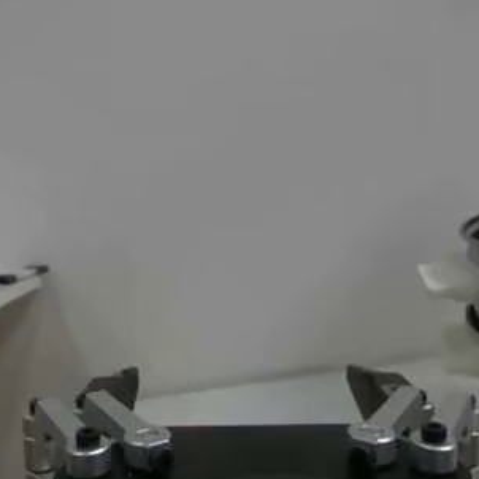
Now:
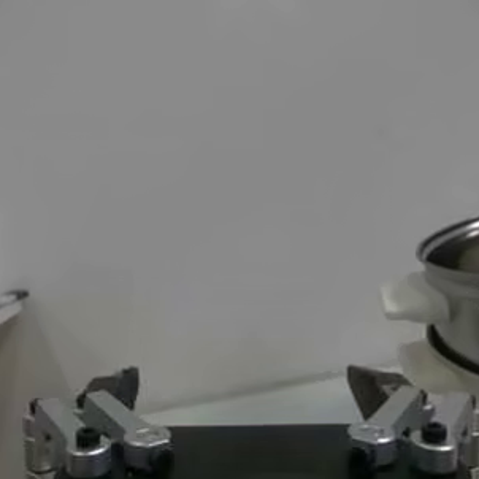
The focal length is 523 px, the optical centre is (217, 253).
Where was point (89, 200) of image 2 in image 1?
[114, 175]
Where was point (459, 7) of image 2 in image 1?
out of view
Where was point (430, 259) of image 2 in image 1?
[475, 236]
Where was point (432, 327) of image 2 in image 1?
[471, 309]
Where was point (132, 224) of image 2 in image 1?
[156, 201]
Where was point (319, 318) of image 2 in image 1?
[343, 305]
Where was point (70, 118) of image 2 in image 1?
[98, 90]
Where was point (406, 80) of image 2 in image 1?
[445, 62]
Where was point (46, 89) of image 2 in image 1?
[75, 60]
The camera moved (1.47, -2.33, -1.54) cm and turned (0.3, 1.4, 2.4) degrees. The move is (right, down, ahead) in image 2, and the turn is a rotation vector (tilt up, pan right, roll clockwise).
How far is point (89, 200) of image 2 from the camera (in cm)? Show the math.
In image 1: (114, 175)
Lens distortion: small
Corrected for the turn = (114, 175) rotated by (-0.3, -1.4, -2.4) degrees = (98, 182)
Shift in y = 182 - 200 = -18 px
Pixels from centre = 182 - 253 = -71 px
Depth = (focal length · move down - pixels from centre · move ahead) / shift = (523 · (-2.33) - (-71) · (-1.54)) / (-18) = (-1218.59 - 109.34) / (-18) = -1327.93 / (-18) = 73.8 cm
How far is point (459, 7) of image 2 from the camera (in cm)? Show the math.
In image 1: out of view, so can't triangulate
Depth ≈ 66.1 cm
